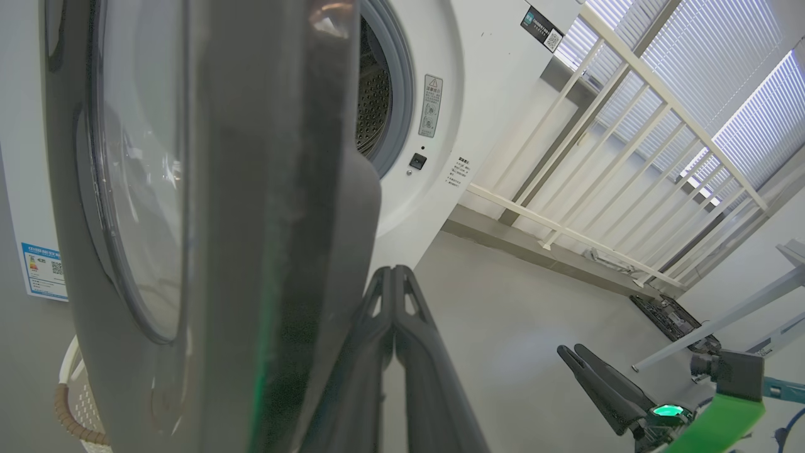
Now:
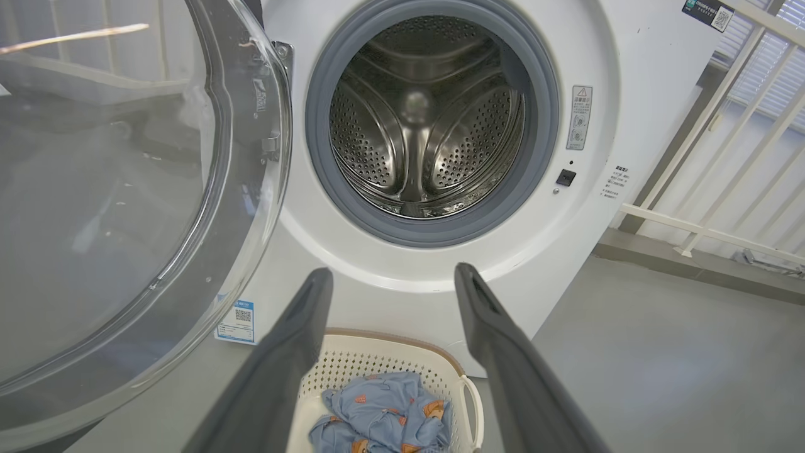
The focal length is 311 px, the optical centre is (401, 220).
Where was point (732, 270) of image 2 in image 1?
[579, 263]
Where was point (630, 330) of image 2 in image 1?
[487, 306]
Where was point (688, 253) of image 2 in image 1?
[548, 246]
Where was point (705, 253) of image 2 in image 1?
[562, 248]
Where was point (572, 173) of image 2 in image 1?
[423, 158]
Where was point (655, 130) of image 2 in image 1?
[492, 129]
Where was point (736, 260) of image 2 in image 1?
[585, 256]
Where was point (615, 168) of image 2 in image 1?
[458, 159]
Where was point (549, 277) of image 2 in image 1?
[401, 251]
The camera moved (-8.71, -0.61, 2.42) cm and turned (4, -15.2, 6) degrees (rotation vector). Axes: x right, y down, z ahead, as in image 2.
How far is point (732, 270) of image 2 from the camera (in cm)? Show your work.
Match in image 1: (579, 263)
Lens distortion: too large to triangulate
Depth by eye ≈ 141.1 cm
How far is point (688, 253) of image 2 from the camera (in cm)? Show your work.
Match in image 1: (548, 246)
Lens distortion: too large to triangulate
Depth by eye ≈ 142.1 cm
